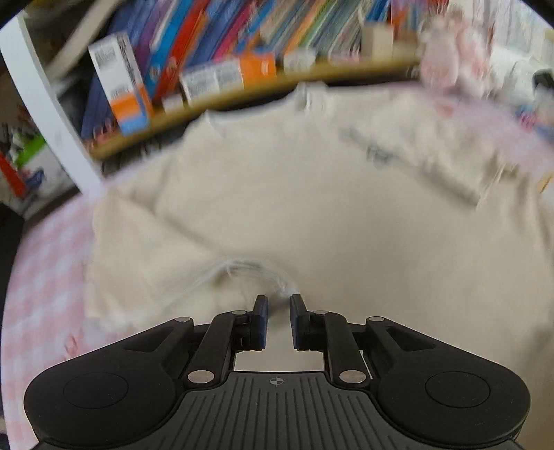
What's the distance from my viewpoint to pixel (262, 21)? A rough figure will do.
12 in

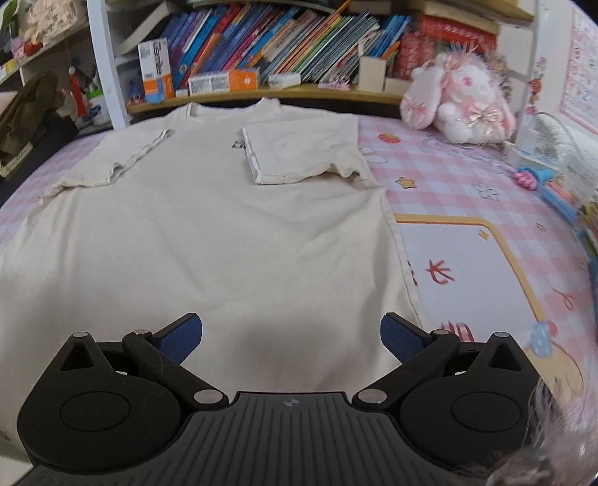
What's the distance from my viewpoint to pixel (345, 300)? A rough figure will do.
8 in

